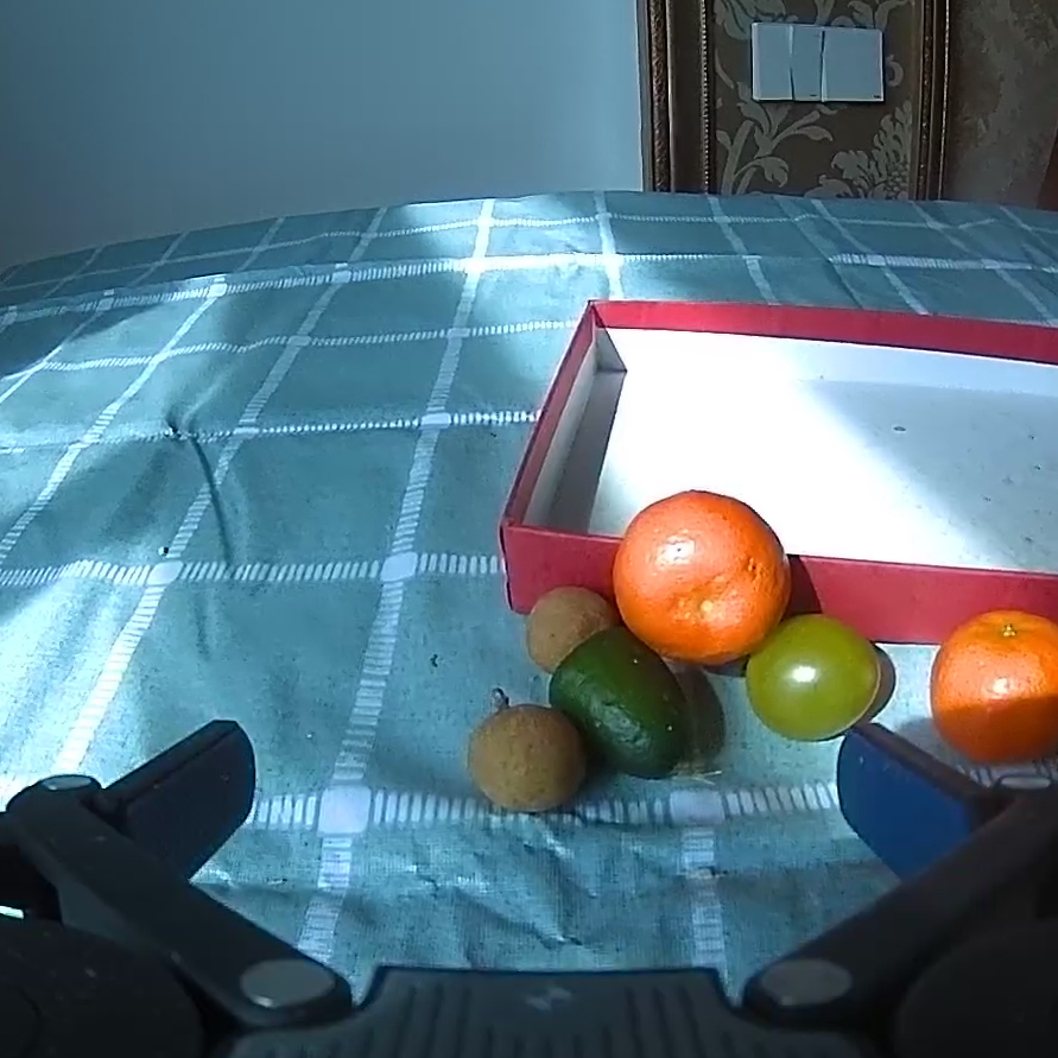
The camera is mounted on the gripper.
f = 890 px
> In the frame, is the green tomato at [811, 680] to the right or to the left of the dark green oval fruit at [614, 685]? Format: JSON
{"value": "right"}
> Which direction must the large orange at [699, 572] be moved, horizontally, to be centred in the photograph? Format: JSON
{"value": "left"}
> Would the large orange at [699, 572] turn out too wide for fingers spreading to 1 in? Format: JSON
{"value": true}
